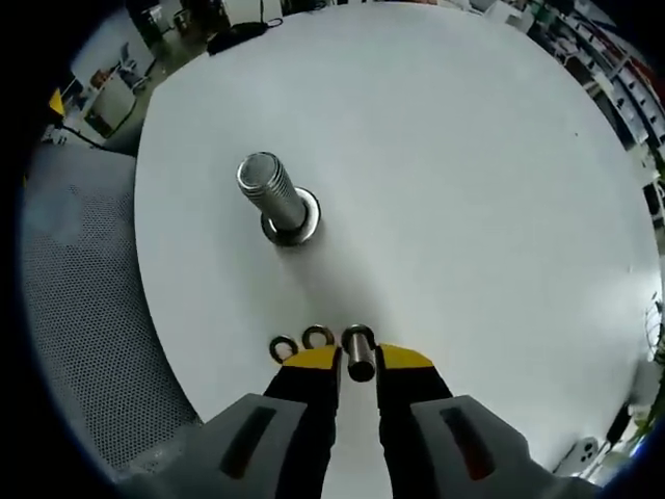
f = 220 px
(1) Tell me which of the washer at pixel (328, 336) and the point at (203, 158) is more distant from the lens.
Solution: The point at (203, 158)
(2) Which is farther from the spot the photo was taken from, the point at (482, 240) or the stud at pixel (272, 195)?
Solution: The point at (482, 240)
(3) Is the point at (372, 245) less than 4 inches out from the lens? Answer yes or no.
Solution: No
